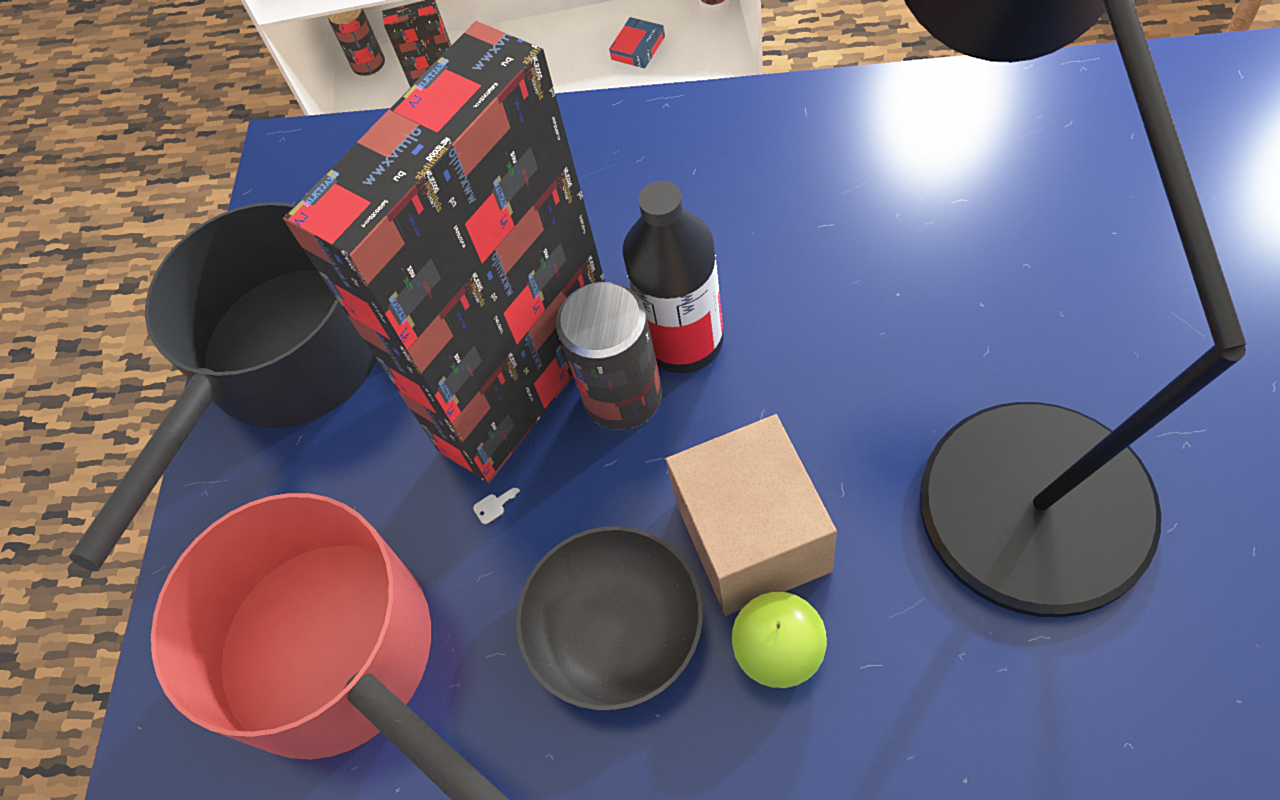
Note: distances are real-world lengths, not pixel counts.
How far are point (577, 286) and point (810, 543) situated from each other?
0.270 metres

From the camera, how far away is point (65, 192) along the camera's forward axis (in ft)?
6.508

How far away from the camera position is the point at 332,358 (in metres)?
0.858

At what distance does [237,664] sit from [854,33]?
5.208 feet

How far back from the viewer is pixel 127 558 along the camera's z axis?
1.593 m

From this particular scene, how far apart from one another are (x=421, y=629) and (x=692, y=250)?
0.338 m

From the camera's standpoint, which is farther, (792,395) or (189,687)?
(792,395)

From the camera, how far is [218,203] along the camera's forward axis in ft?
6.303

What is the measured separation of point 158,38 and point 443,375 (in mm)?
1830

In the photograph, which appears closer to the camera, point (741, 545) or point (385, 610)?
point (741, 545)

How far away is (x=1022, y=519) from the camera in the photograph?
761 mm

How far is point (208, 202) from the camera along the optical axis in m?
1.926

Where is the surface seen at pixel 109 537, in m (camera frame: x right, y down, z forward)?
(-0.370, 0.096, 0.735)

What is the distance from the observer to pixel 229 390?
2.754ft

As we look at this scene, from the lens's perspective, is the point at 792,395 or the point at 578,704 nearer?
the point at 578,704

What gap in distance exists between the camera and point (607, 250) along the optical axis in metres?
0.946

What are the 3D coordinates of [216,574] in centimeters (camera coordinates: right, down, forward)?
(-31.4, 12.9, 78.1)

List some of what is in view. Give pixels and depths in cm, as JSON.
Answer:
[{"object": "key", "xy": [494, 506], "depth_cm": 83.4}, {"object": "box", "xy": [460, 245], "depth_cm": 66.4}]
